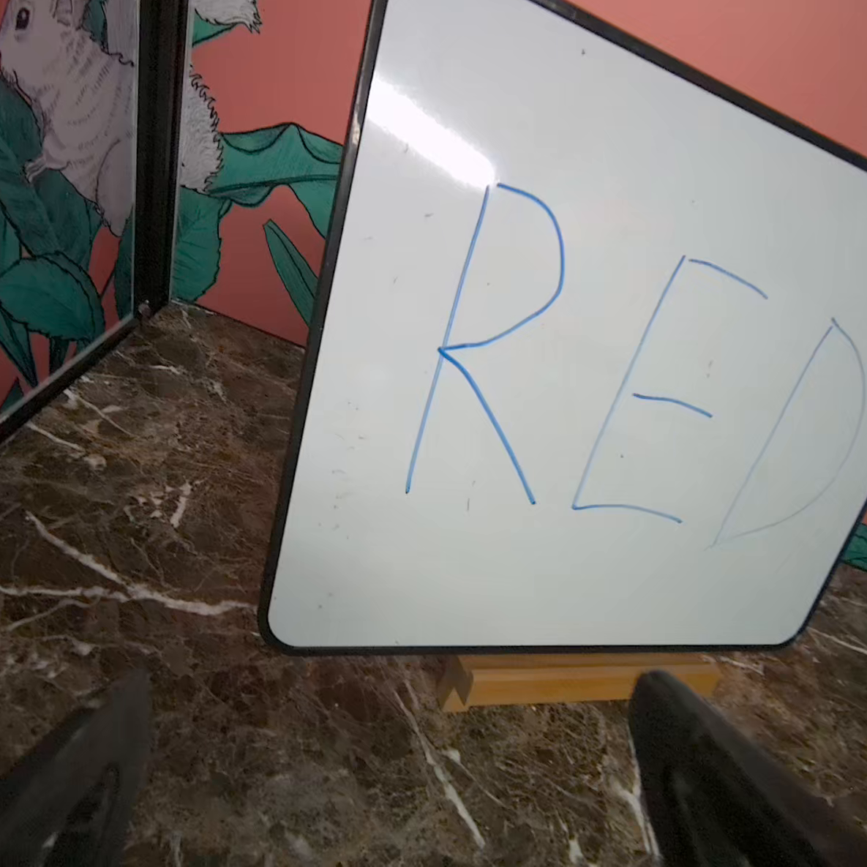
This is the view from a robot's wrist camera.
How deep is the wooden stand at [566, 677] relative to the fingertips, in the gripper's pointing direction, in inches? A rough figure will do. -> About 5 in
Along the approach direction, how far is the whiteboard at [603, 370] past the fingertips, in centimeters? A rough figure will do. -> About 18 cm
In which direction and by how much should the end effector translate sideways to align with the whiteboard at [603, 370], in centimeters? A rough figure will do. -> 12 cm to the right
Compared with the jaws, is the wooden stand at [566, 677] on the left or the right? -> Right
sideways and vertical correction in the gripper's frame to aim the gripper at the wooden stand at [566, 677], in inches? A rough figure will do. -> 4 in to the right; 7 in down
